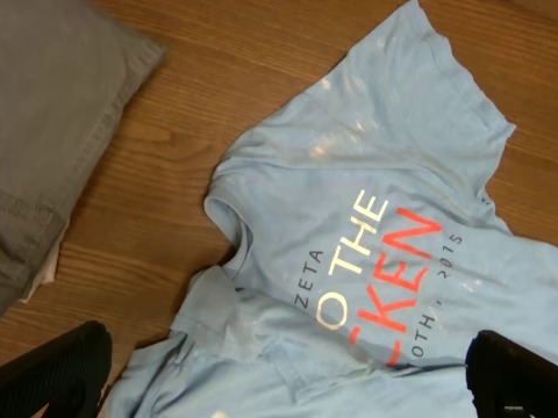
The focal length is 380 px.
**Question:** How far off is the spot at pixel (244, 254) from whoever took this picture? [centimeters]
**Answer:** Depth: 36.0 cm.

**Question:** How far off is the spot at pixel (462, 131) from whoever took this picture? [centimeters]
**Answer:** Depth: 39.8 cm.

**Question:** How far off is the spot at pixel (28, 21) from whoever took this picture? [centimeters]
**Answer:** Depth: 27.2 cm.

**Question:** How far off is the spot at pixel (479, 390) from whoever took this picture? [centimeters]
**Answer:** Depth: 8.8 cm.

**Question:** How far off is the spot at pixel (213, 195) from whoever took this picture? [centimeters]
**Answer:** Depth: 35.3 cm.

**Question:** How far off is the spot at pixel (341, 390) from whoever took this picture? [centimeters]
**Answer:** Depth: 36.9 cm.

